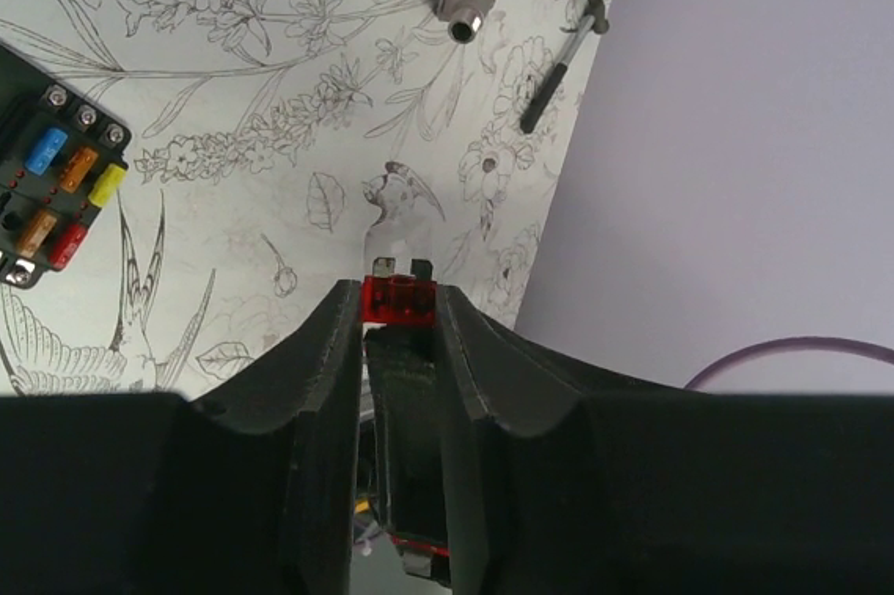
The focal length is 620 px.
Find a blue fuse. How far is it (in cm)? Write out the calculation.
Location: (47, 146)
Edge pixels: (31, 171), (59, 130)
Apparent size = sqrt((59 - 31)**2 + (171 - 130)**2) = 50 px
Real size ~ 1.9 cm
Distance = focal length * real size / apparent size = 620 * 1.9 / 50 = 23.6 cm
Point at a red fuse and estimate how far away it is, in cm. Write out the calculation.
Location: (68, 242)
Edge pixels: (53, 266), (80, 225)
Apparent size = sqrt((80 - 53)**2 + (266 - 225)**2) = 49 px
Real size ~ 2.0 cm
Distance = focal length * real size / apparent size = 620 * 2.0 / 49 = 25.3 cm
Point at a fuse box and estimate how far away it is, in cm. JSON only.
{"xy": [13, 164], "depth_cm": 23.8}
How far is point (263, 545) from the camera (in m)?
0.059
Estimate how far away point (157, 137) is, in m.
0.305
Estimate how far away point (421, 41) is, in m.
0.442
